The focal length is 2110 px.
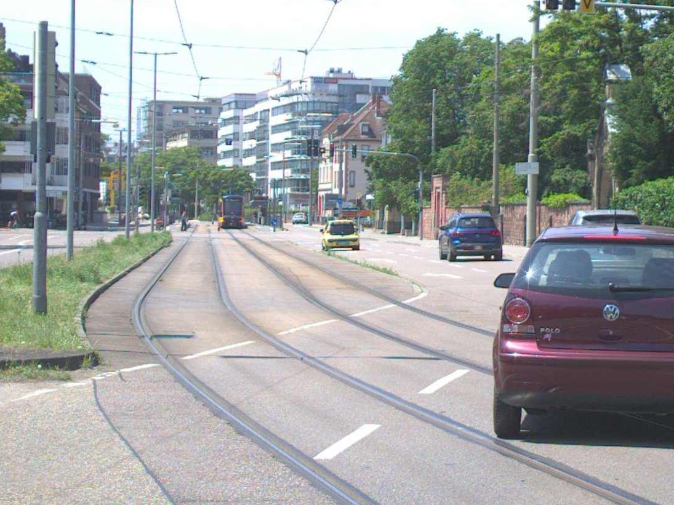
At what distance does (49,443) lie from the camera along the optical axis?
13.7m

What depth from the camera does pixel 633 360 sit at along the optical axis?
13.3 m

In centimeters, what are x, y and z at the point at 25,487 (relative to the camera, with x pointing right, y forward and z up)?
(-167, 1143, -126)

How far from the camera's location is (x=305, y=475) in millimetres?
12076

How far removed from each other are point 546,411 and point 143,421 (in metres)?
3.20

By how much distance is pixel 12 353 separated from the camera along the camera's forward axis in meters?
19.4

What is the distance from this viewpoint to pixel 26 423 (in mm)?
14918

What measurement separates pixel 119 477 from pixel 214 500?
1112 millimetres

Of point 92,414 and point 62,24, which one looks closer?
point 92,414

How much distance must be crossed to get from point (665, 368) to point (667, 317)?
0.32m

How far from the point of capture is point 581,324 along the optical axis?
44.0 feet

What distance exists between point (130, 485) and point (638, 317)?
360 cm

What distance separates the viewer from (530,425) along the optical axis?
45.8 ft

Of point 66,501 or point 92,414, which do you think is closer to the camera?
point 66,501

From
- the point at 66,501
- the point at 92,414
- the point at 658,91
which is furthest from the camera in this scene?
the point at 658,91

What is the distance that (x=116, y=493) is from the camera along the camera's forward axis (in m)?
11.2

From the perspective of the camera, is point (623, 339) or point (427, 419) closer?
point (623, 339)

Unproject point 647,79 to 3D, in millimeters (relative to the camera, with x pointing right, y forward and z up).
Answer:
(10522, 71039, 5846)

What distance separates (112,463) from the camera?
41.5ft

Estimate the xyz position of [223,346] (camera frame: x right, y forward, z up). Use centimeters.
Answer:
(-126, 2362, -104)

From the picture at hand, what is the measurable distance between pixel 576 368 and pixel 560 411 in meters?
0.30

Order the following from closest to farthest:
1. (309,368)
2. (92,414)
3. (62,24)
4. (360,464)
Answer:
(360,464)
(92,414)
(309,368)
(62,24)

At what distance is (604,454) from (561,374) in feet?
1.90
